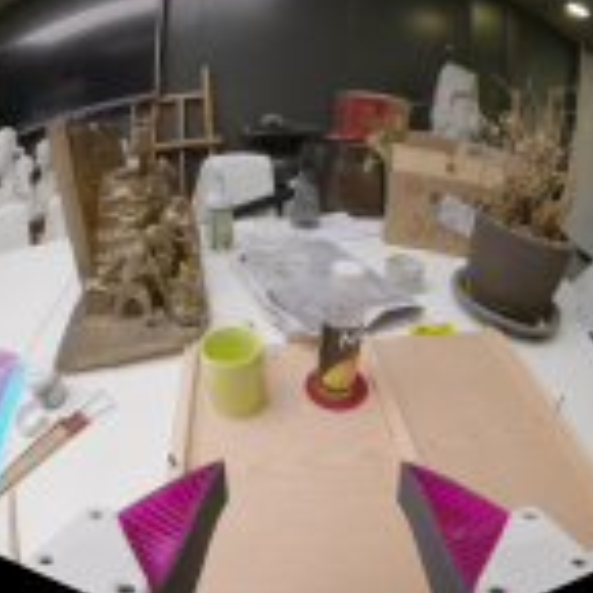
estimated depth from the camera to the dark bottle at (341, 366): 0.447 metres
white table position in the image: (104, 390)
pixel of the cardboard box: (455, 190)
